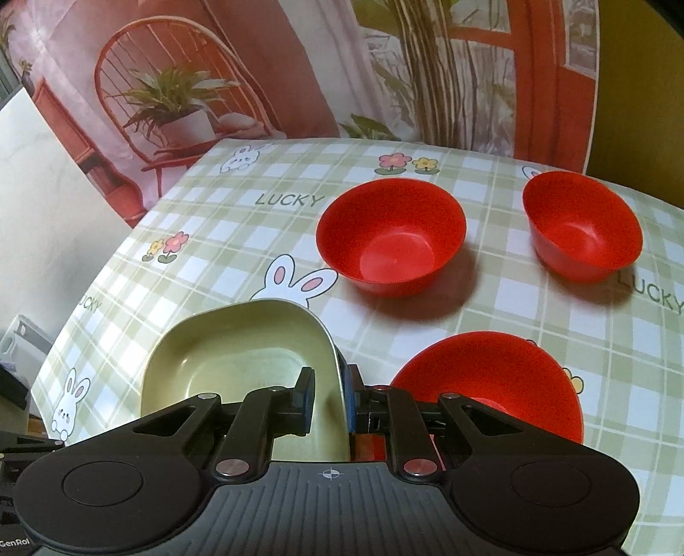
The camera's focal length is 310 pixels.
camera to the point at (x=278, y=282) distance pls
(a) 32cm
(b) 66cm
(a)
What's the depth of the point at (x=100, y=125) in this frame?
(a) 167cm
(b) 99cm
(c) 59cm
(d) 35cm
(c)
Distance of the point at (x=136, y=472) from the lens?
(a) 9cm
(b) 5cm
(b)
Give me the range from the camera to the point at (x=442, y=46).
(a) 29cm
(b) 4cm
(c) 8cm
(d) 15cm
(a)
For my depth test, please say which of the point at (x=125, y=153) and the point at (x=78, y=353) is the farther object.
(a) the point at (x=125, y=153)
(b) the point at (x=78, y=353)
(a)
